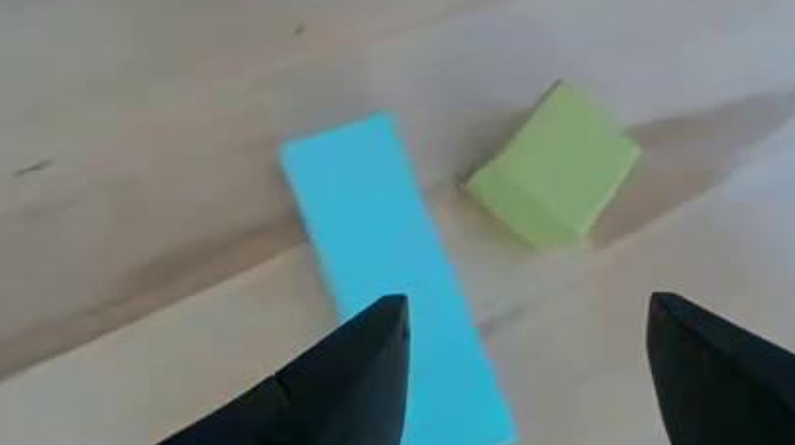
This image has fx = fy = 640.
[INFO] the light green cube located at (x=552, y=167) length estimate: 1.6 inches
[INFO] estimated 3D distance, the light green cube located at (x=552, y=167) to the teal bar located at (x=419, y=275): 1.7 inches
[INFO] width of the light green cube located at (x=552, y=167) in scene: 1.1 inches
